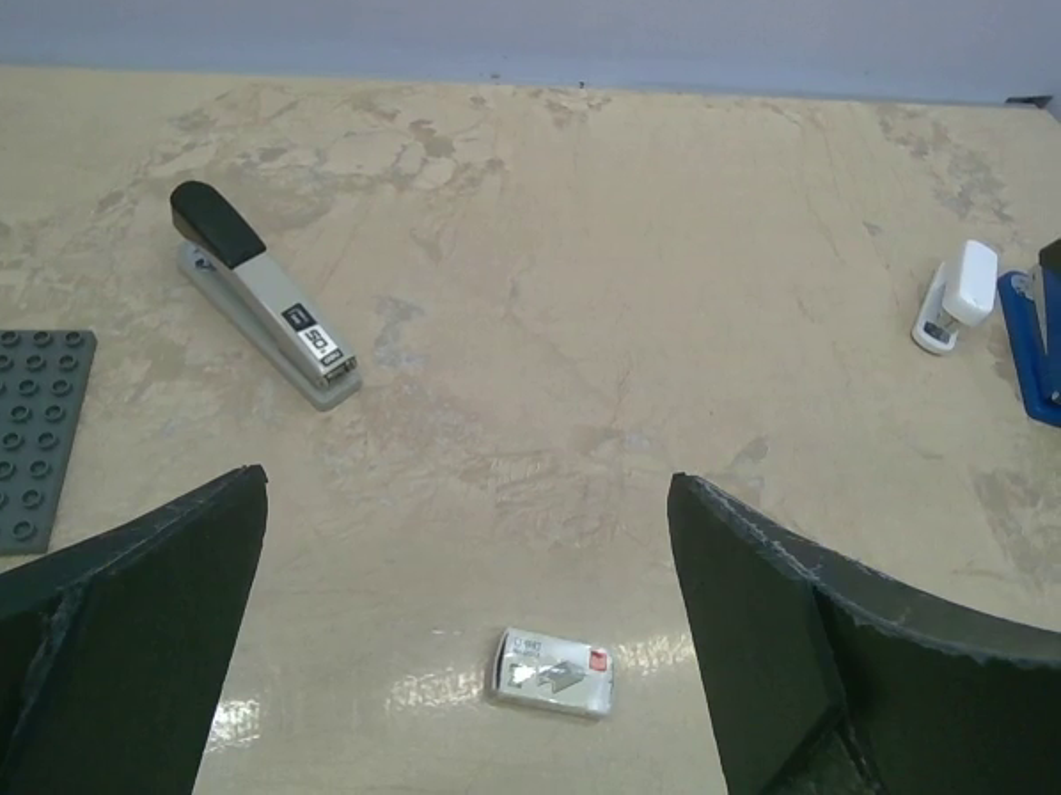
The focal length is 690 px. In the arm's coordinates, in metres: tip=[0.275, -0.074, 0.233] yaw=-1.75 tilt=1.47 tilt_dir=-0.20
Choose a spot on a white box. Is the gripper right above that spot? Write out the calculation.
White box: pixel (547, 671)
Spot straight below the gripper: (409, 696)
Error right in the image ≈ 0.064 m
Error up in the image ≈ 0.010 m
Image right, in the arm's axes = (cos(yaw), sin(yaw)) = (cos(-1.75), sin(-1.75)) = (-0.178, -0.984)
Image up, in the arm's axes = (-sin(yaw), cos(yaw)) = (0.984, -0.178)
Move = error right · image right + error up · image up = 0.064 · (-0.178, -0.984) + 0.010 · (0.984, -0.178) = (-0.002, -0.065) m
New position = tip + move = (0.275, -0.074) + (-0.002, -0.065) = (0.273, -0.139) m
Length of the move = √((-0.002)² + (-0.065)²) = 0.065 m
Lined up (within 0.02 m)? 0.065 ≥ 0.02, so no
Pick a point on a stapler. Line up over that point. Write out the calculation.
Stapler: pixel (227, 261)
Spot straight below the gripper: (409, 696)
Error right in the image ≈ -0.118 m
Error up in the image ≈ 0.208 m
Image right, in the arm's axes = (cos(yaw), sin(yaw)) = (cos(-1.75), sin(-1.75)) = (-0.178, -0.984)
Image up, in the arm's axes = (-sin(yaw), cos(yaw)) = (0.984, -0.178)
Move = error right · image right + error up · image up = -0.118 · (-0.178, -0.984) + 0.208 · (0.984, -0.178) = (0.226, 0.079) m
New position = tip + move = (0.275, -0.074) + (0.226, 0.079) = (0.501, 0.005) m
Length of the move = √(0.226² + 0.079²) = 0.239 m
Lined up already (within 0.02 m)? 0.239 ≥ 0.02, so no
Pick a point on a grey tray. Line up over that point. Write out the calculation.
Grey tray: pixel (6, 391)
Spot straight below the gripper: (409, 696)
Error right in the image ≈ -0.223 m
Error up in the image ≈ 0.139 m
Image right, in the arm's axes = (cos(yaw), sin(yaw)) = (cos(-1.75), sin(-1.75)) = (-0.178, -0.984)
Image up, in the arm's axes = (-sin(yaw), cos(yaw)) = (0.984, -0.178)
Move = error right · image right + error up · image up = -0.223 · (-0.178, -0.984) + 0.139 · (0.984, -0.178) = (0.176, 0.195) m
New position = tip + move = (0.275, -0.074) + (0.176, 0.195) = (0.451, 0.121) m
Length of the move = √(0.176² + 0.195²) = 0.263 m
Lined up already (within 0.02 m)? 0.263 ≥ 0.02, so no
